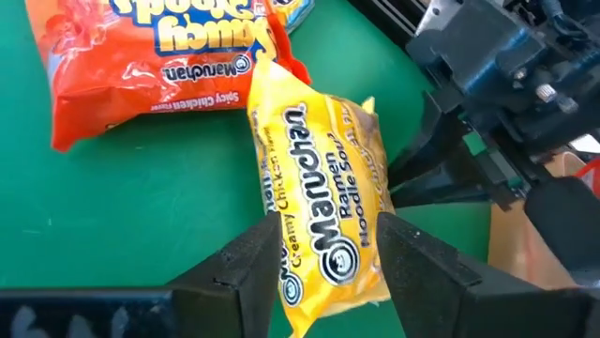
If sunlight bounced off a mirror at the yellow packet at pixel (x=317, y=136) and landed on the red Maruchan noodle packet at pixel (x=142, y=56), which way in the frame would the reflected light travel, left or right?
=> Left.
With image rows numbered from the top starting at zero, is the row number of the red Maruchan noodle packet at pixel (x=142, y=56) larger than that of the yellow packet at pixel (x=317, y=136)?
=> No.
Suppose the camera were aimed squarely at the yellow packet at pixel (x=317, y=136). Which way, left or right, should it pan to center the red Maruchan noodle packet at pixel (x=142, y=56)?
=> Left.
